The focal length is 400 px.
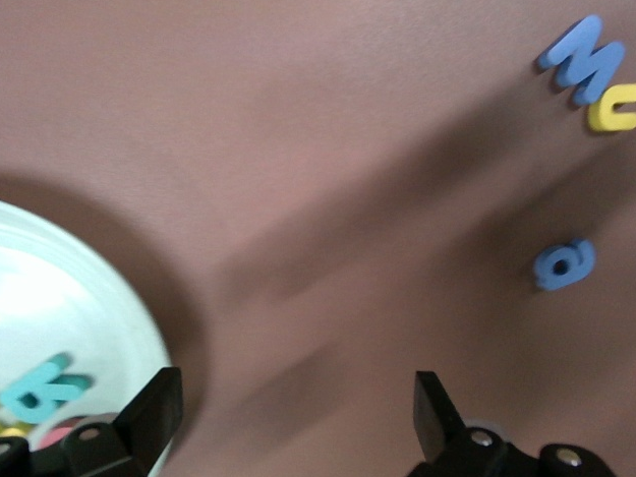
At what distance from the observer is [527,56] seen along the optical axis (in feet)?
0.676

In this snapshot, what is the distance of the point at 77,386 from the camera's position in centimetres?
20.2

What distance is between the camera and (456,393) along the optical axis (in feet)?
0.797

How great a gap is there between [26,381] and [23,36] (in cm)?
16.5

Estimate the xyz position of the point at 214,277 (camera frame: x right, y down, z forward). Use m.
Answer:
(-0.055, 0.021, 0.210)

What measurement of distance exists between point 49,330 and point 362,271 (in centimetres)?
16.6

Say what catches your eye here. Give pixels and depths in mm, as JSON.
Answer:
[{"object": "mint green plate", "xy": [67, 298], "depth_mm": 199}]

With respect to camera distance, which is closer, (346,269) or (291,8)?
(291,8)

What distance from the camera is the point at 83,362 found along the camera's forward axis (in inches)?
8.11

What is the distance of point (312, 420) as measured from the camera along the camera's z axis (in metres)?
0.235

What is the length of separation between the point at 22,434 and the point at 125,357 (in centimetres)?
6.6

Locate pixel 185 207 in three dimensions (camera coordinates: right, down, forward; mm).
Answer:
(-67, -16, 202)

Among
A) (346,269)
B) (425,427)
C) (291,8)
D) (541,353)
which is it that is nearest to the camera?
(425,427)

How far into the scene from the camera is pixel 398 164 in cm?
21.0

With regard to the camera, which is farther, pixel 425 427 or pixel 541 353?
pixel 541 353

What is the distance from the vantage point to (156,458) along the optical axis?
12.8 centimetres

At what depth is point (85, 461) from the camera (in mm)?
92

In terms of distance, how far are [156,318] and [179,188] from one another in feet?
0.233
